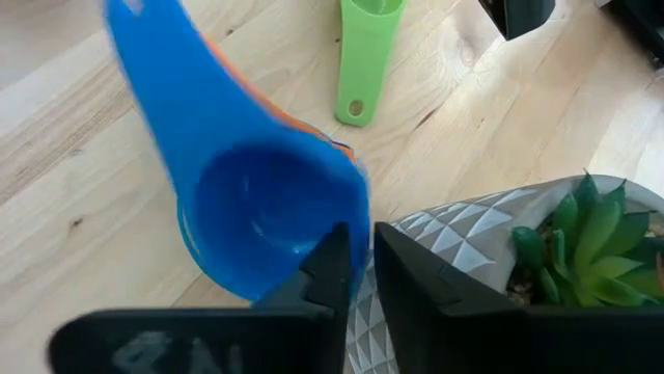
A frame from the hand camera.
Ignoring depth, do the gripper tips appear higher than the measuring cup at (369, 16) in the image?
No.
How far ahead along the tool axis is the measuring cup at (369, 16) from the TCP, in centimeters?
16.4
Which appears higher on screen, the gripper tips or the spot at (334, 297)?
The gripper tips.
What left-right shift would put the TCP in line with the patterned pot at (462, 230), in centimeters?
3.6 right
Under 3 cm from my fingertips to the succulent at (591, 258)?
No.
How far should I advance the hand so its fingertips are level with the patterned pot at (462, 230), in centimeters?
1.2
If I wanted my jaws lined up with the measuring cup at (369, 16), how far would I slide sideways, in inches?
0.6 right
